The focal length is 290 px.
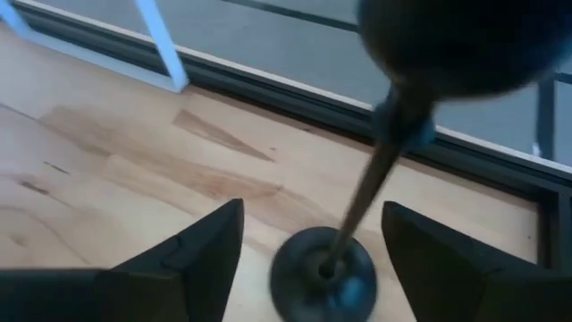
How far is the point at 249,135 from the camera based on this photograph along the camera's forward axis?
253 mm

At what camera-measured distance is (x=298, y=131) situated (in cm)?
25.3

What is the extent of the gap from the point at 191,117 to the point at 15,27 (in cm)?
25.5

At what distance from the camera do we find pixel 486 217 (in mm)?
205

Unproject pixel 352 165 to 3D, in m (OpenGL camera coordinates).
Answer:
(0.052, -0.002, -0.233)

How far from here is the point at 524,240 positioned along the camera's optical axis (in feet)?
0.642

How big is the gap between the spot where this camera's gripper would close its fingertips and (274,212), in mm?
109

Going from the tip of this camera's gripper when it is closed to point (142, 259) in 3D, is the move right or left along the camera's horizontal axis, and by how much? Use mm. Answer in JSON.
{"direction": "left", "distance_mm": 41}

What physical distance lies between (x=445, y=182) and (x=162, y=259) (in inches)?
8.57

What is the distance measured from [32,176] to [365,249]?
0.889 ft

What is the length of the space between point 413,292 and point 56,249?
0.236 metres

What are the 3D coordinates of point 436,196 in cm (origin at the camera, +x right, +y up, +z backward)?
(11.1, -2.5, -21.6)

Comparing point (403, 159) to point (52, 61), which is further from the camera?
point (52, 61)

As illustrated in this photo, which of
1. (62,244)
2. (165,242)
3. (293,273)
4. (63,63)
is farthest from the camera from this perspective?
(63,63)

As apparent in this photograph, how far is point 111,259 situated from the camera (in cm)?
20.0

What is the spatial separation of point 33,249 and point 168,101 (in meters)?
0.156

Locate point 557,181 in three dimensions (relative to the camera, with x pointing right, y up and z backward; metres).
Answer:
(0.189, -0.013, -0.201)

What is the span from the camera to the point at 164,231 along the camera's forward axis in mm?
210

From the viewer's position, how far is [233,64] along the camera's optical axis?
285 mm

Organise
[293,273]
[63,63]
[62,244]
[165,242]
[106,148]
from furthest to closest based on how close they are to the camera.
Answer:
[63,63]
[106,148]
[62,244]
[293,273]
[165,242]

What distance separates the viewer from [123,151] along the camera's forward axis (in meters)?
0.248

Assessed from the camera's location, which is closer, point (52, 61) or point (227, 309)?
point (227, 309)

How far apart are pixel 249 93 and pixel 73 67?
0.203m

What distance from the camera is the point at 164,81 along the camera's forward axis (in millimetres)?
288

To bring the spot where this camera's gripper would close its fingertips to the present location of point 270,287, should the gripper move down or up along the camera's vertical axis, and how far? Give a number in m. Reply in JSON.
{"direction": "down", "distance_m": 0.059}

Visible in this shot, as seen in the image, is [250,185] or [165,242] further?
[250,185]

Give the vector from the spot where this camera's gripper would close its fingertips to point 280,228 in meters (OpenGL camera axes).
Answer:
(-0.015, -0.028, -0.099)
